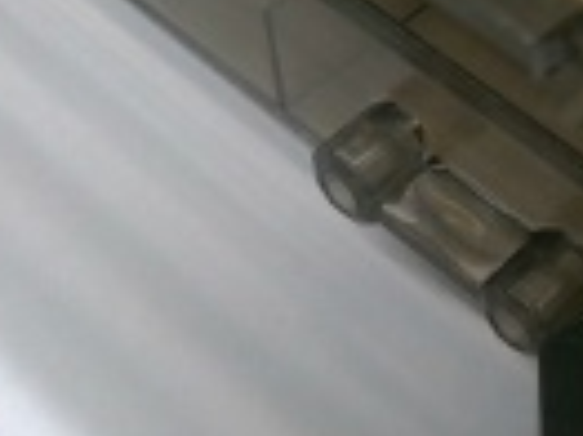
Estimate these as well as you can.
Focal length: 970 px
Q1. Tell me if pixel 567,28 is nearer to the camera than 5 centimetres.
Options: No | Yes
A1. No

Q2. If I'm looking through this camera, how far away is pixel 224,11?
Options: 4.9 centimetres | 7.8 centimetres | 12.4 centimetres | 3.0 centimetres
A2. 12.4 centimetres

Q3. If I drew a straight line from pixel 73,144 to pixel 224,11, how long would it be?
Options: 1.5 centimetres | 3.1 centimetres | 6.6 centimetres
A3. 3.1 centimetres

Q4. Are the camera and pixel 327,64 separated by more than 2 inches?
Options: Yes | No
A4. Yes

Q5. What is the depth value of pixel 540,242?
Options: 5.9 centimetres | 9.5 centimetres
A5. 9.5 centimetres

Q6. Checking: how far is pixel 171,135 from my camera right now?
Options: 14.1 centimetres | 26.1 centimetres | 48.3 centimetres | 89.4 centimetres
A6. 14.1 centimetres

